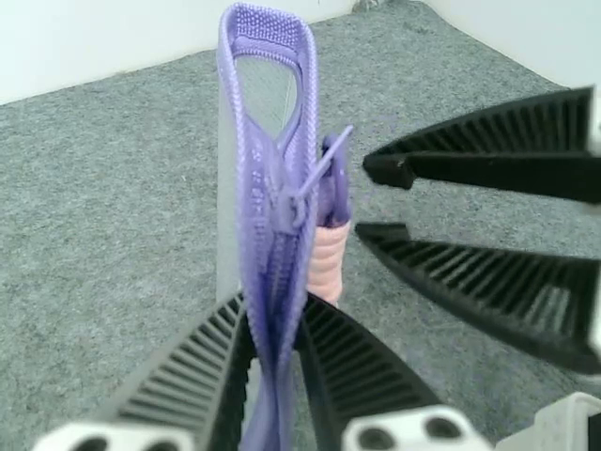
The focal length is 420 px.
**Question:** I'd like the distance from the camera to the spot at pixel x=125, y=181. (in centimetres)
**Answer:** approx. 37.8 cm

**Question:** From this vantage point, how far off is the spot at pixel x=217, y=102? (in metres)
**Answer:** approx. 0.473 m

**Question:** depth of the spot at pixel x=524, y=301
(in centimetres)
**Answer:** approx. 9.8 cm

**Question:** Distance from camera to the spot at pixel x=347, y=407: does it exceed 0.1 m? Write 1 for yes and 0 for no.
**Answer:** 0

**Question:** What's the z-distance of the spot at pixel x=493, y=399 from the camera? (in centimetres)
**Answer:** approx. 29.3 cm

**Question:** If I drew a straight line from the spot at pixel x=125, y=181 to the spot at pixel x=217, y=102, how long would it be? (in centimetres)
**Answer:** approx. 15.0 cm

